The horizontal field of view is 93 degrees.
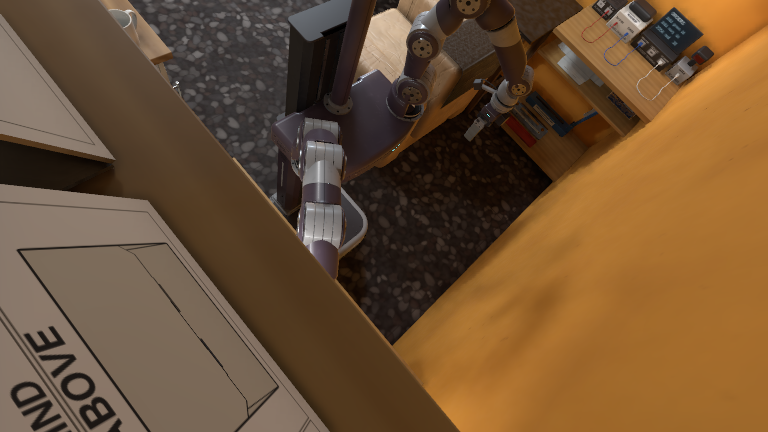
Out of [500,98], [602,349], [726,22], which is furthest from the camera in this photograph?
[726,22]

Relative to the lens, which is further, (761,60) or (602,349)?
(761,60)

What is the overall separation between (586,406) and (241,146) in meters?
2.07

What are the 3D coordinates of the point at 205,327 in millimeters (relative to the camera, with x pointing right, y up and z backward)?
(-80, -50, -164)

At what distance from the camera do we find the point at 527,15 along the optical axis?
210.9cm

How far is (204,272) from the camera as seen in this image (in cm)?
19.9

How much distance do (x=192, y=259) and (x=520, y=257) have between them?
1498 mm

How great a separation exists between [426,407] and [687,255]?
68.8 cm

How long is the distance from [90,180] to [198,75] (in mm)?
2393

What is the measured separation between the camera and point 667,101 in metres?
2.00

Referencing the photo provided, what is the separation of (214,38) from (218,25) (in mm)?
117

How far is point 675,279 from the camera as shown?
2.043 feet

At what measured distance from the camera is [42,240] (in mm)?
128

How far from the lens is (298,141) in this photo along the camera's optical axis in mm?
897

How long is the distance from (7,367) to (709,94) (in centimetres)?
206.5

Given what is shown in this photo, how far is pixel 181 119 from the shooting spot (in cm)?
22.8

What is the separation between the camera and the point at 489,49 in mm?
1714

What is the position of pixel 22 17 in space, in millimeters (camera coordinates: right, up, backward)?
(-220, 121, -224)

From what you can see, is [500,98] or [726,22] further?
[726,22]

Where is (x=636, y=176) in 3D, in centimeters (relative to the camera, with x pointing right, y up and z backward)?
(88.4, 13.8, -128.4)

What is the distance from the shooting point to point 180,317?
0.511ft

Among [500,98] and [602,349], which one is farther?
[500,98]

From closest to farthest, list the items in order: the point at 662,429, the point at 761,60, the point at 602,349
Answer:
the point at 662,429 < the point at 602,349 < the point at 761,60
